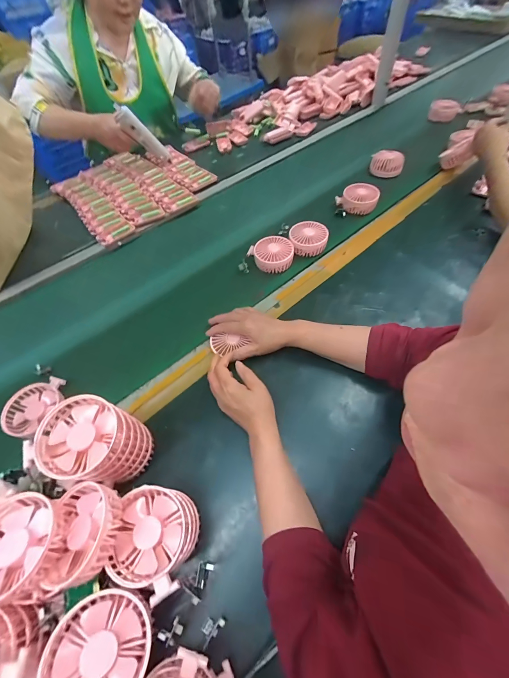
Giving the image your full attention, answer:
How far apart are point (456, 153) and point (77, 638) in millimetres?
1163

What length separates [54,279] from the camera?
68.1 cm

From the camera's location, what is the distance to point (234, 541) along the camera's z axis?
1.345ft

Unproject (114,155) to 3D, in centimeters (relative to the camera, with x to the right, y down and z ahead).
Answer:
(-48.8, -64.1, 101.4)

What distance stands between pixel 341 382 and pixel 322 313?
0.484 ft

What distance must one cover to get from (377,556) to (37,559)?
309 millimetres

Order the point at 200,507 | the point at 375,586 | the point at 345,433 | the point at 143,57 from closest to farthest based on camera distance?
the point at 375,586 < the point at 200,507 < the point at 345,433 < the point at 143,57

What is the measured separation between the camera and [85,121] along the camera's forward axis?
868 millimetres

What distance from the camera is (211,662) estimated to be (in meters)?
0.326

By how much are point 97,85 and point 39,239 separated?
563mm

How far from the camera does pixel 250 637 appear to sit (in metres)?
0.347

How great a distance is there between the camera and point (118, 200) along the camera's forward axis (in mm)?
852

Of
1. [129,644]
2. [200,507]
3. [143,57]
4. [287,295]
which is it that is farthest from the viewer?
[143,57]

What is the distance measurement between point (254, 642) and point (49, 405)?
0.461 m

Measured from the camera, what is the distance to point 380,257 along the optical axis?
0.651 m

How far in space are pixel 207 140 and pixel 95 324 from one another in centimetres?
79.4

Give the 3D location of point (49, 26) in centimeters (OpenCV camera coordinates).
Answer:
(-59.0, -89.9, 83.4)

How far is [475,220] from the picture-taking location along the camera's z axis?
693 mm

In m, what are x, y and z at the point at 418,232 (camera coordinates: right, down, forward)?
(0.384, -0.248, 0.674)

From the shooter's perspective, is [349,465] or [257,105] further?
[257,105]

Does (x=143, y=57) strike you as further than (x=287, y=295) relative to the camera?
Yes

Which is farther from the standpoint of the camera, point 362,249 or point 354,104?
point 354,104

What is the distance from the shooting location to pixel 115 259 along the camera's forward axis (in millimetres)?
708
